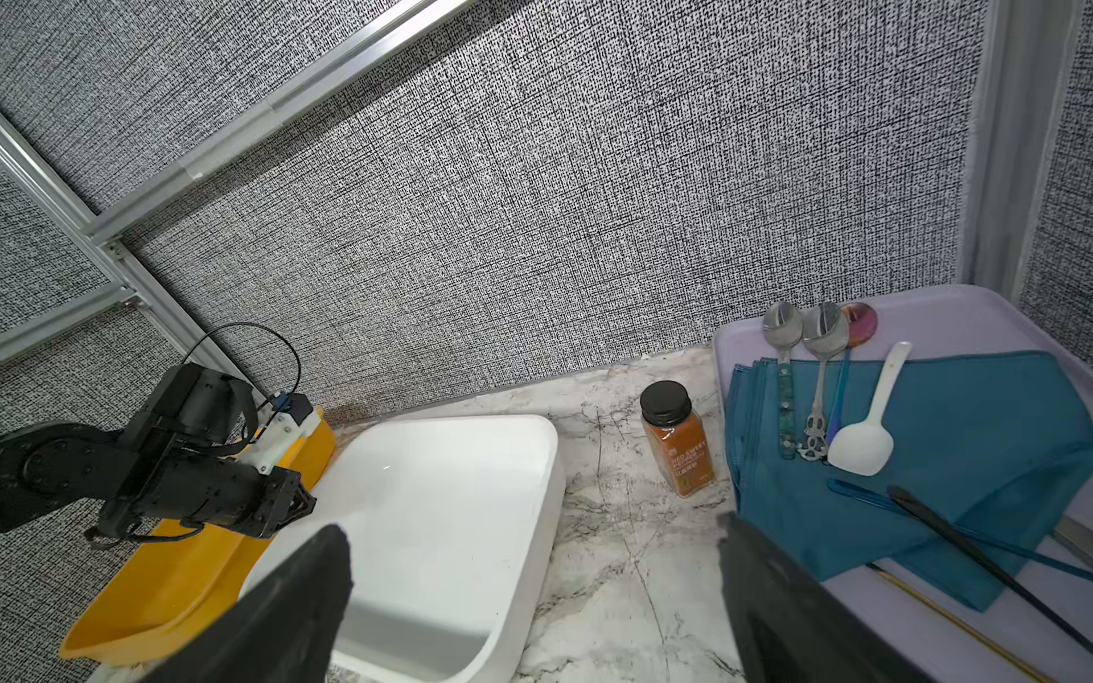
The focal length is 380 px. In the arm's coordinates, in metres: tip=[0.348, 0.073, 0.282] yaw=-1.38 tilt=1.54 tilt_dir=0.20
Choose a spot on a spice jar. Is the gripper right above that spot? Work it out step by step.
Spice jar: pixel (673, 428)
Going straight down, the gripper lands: below the image
Gap right in the image ≈ 0.057 m
Gap up in the image ≈ 0.203 m
Image right, in the arm's axes = (cos(yaw), sin(yaw)) = (cos(-1.38), sin(-1.38)) = (0.190, -0.982)
Image up, in the arm's axes = (-sin(yaw), cos(yaw)) = (0.982, 0.190)
Move = gap right · image right + gap up · image up = 0.057 · (0.190, -0.982) + 0.203 · (0.982, 0.190) = (0.210, -0.017) m
New position = tip + move = (0.348, 0.073) + (0.210, -0.017) = (0.558, 0.056) m
Distance to move = √(0.210² + (-0.017)²) = 0.211 m
Lined up (within 0.02 m)? 0.211 ≥ 0.02, so no
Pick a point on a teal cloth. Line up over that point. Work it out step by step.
Teal cloth: pixel (962, 463)
Going straight down, the gripper lands: below the image
Gap right in the image ≈ 0.252 m
Gap up in the image ≈ 0.159 m
Image right, in the arm's axes = (cos(yaw), sin(yaw)) = (cos(-1.38), sin(-1.38)) = (0.190, -0.982)
Image up, in the arm's axes = (-sin(yaw), cos(yaw)) = (0.982, 0.190)
Move = gap right · image right + gap up · image up = 0.252 · (0.190, -0.982) + 0.159 · (0.982, 0.190) = (0.204, -0.217) m
New position = tip + move = (0.348, 0.073) + (0.204, -0.217) = (0.552, -0.144) m
Distance to move = √(0.204² + (-0.217)²) = 0.298 m
Lined up before moving (within 0.02 m)? 0.298 ≥ 0.02, so no
